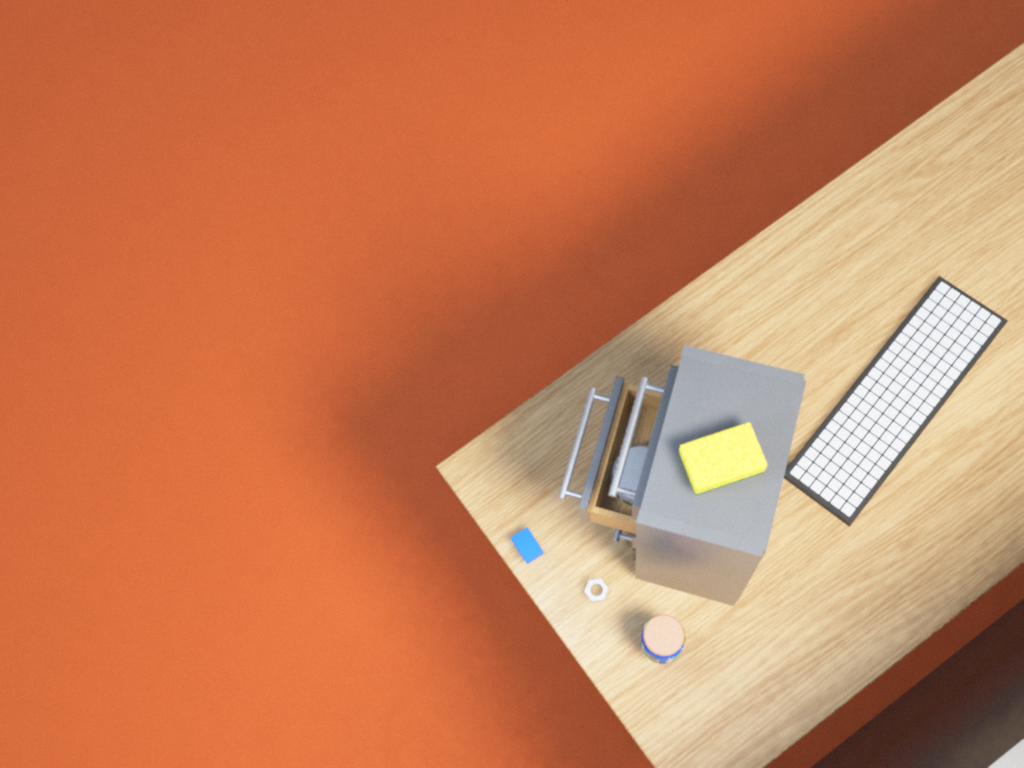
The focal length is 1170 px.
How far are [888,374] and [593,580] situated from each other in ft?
1.899

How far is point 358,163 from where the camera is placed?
3.089 metres

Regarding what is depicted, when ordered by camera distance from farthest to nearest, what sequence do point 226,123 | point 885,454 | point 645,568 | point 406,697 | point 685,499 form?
point 226,123, point 406,697, point 885,454, point 645,568, point 685,499

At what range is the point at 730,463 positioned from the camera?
141.0 cm

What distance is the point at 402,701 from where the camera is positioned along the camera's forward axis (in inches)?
103.38

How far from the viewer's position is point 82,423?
9.593ft

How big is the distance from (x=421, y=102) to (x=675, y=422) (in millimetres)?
1902

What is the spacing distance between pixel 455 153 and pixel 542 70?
1.094 ft

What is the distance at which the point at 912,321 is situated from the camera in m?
1.896

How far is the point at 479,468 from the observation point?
1.905m

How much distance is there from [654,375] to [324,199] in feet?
4.692

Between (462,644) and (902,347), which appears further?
(462,644)

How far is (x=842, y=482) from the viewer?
1.824 meters

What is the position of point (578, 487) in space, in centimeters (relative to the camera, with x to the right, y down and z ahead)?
(10.7, 16.7, 187.8)

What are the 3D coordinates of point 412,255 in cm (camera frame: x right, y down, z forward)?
(-25.5, -32.9, 298.6)

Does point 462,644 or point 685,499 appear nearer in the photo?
point 685,499

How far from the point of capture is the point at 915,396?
73.04 inches
